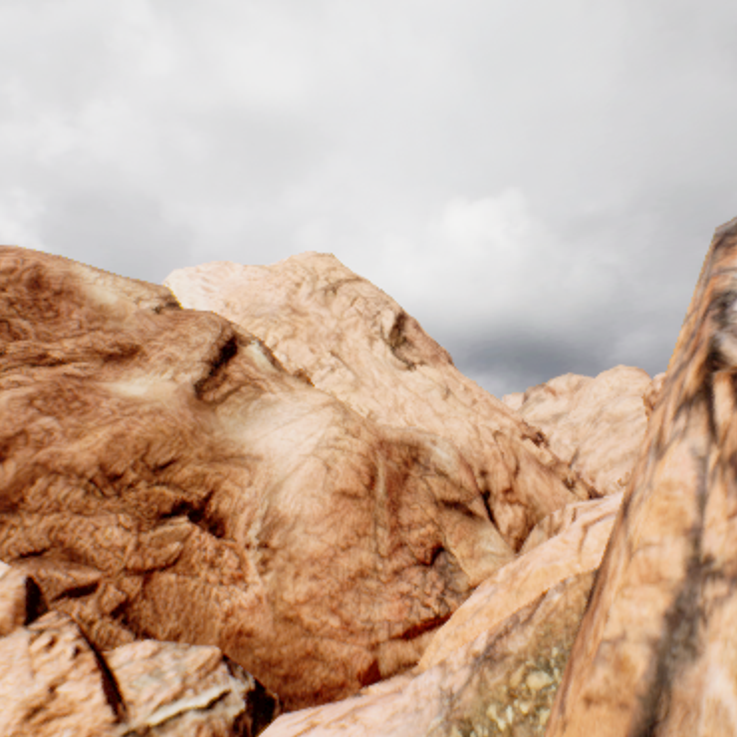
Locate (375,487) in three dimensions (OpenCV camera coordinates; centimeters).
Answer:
(32, 300, 1724)

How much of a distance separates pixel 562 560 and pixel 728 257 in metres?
11.4

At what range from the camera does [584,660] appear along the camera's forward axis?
4432mm

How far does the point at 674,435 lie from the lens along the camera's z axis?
4185 millimetres

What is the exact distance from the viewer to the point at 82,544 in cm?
1564

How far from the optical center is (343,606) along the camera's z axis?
52.8 ft

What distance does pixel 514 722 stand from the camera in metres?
10.4

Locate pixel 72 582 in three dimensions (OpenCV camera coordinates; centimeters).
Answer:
(-611, 444, 1554)

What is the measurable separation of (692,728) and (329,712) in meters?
12.5

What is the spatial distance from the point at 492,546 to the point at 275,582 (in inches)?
257

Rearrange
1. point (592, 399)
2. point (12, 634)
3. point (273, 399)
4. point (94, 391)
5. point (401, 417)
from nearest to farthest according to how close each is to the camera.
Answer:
point (12, 634), point (94, 391), point (273, 399), point (401, 417), point (592, 399)

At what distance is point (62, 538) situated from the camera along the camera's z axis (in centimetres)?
1564

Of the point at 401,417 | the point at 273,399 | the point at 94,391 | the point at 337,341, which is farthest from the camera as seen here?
the point at 337,341

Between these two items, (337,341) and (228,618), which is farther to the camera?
(337,341)

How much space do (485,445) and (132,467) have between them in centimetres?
1187

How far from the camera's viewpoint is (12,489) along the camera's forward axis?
1591cm

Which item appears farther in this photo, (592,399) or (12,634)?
(592,399)

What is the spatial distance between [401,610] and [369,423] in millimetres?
4987

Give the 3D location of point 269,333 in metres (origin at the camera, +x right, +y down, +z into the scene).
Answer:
(-3.79, -1.54, 26.89)

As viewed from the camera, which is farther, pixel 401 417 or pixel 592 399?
pixel 592 399

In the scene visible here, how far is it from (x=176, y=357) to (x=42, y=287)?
404 centimetres

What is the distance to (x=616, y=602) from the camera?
12.4ft

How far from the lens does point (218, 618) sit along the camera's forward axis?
1563cm
